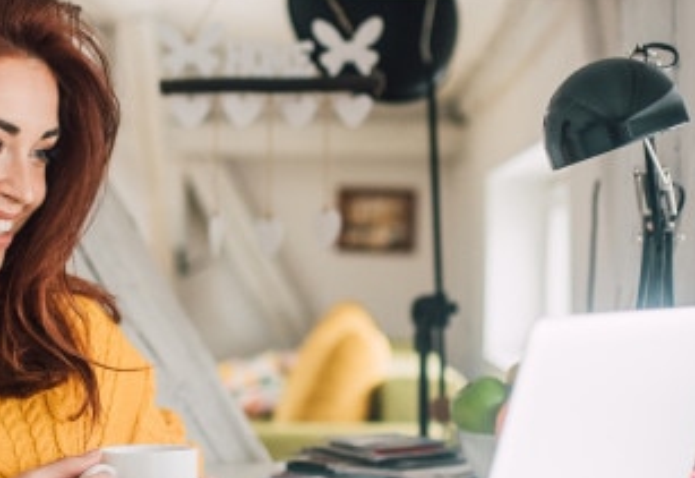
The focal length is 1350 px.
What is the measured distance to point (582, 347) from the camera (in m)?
0.79

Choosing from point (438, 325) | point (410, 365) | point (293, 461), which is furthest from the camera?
point (410, 365)

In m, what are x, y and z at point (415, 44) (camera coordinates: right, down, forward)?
(0.17, -0.47, 3.27)

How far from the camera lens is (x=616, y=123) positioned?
126 cm

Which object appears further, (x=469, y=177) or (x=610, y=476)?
(x=469, y=177)

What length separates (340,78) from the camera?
2.59m

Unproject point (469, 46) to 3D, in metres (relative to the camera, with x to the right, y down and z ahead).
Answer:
(0.49, -0.77, 5.40)

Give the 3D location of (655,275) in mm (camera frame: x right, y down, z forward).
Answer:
(318, 37, 1373)

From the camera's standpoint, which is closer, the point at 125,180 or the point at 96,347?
the point at 96,347

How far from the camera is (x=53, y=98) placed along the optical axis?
1.37m

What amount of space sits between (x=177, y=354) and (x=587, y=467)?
4.97ft

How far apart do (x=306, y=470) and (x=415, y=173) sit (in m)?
5.83

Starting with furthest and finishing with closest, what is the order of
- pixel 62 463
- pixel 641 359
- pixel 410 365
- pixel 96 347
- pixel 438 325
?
pixel 410 365 > pixel 438 325 > pixel 96 347 > pixel 62 463 > pixel 641 359

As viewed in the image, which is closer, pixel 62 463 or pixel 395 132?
pixel 62 463

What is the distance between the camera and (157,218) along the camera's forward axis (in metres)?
6.56

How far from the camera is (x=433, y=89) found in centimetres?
310

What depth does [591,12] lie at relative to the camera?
2.25 m

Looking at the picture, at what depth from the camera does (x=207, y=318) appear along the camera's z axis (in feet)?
24.8

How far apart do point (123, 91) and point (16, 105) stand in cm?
486

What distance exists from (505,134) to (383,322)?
107 inches

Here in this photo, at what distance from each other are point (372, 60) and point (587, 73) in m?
1.32

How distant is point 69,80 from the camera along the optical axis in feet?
4.66

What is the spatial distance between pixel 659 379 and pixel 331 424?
11.0 ft
